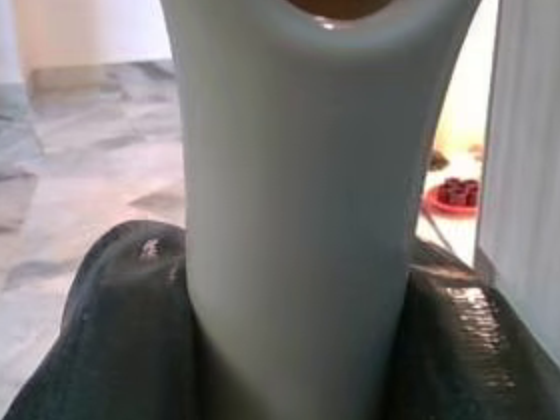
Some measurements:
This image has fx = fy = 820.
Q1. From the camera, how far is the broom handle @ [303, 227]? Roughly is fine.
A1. 0.07 m

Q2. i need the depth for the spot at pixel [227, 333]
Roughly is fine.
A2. 0.07 m

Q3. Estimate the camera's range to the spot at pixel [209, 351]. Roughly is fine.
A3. 0.07 m

